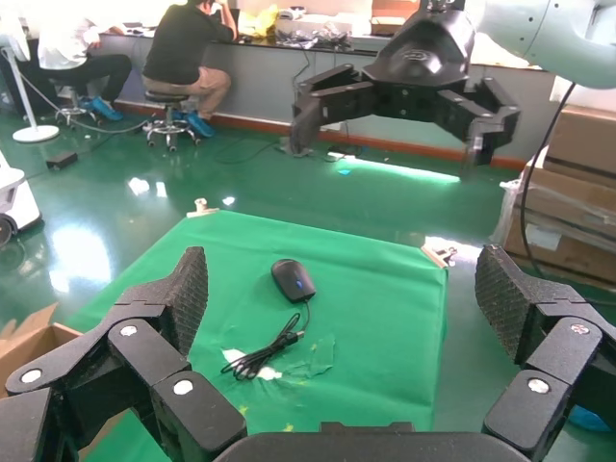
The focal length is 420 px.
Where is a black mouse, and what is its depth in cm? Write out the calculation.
Location: (289, 271)
Opposite edges: (279, 287), (307, 273)
Size in pixels = √((307 - 279)² + (287 - 273)²) = 31 px
True size ≈ 5.6 cm
Depth = focal length × true size / size in pixels = 420 × 5.6 / 31 = 75.9 cm
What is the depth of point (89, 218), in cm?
240.9
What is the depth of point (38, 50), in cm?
332.5
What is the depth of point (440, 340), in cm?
67.6
